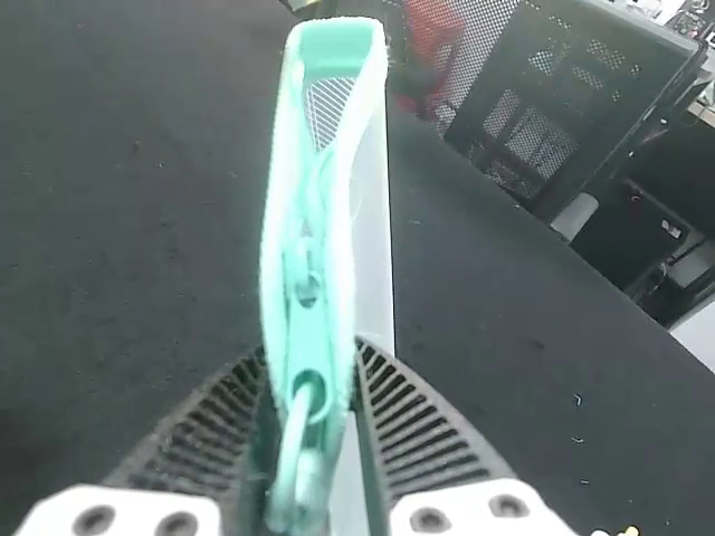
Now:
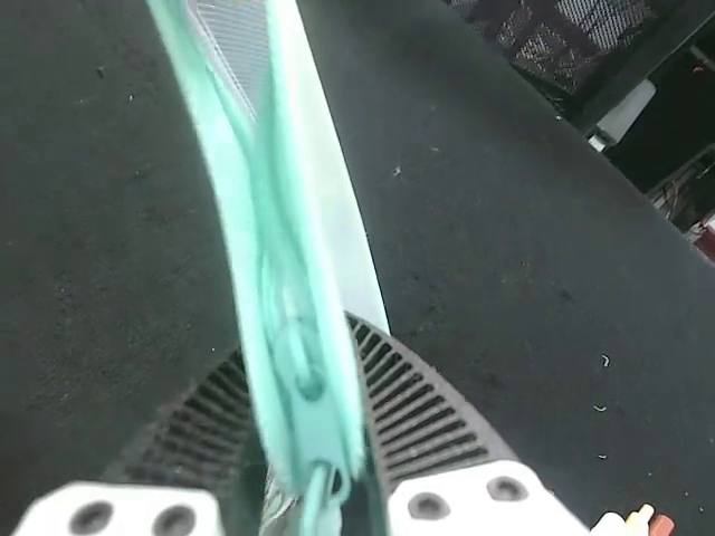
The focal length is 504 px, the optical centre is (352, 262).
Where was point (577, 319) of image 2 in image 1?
[548, 363]
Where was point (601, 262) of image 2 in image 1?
[565, 319]
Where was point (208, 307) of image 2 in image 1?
[222, 330]
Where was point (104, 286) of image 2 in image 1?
[131, 307]
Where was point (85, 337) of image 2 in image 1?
[112, 347]
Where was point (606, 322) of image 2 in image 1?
[574, 367]
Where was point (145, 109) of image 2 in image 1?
[172, 175]
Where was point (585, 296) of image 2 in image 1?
[554, 345]
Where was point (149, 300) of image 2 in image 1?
[170, 321]
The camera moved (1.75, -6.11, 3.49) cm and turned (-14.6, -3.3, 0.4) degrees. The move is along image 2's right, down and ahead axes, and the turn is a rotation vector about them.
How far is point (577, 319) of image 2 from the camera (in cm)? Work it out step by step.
Match in image 1: (548, 363)
Lens distortion: small
Corrected for the turn = (548, 363) rotated by (14.6, 3.3, -0.4) degrees = (579, 233)
Shift in y = 233 - 319 = -86 px
Pixels from centre = 233 - 262 = -29 px
Depth = (focal length * move down - pixels from centre * move ahead) / shift = (504 * (-6.11) - (-29) * 3.49) / (-86) = (-3079.44 - (-101.21)) / (-86) = -2978.23 / (-86) = 34.6 cm
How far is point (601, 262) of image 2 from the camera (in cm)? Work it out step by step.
Match in image 1: (565, 319)
Lens distortion: small
Corrected for the turn = (565, 319) rotated by (14.6, 3.3, -0.4) degrees = (601, 188)
Shift in y = 188 - 262 = -74 px
Pixels from centre = 188 - 262 = -74 px
Depth = (focal length * move down - pixels from centre * move ahead) / shift = (504 * (-6.11) - (-74) * 3.49) / (-74) = (-3079.44 - (-258.26)) / (-74) = -2821.18 / (-74) = 38.1 cm
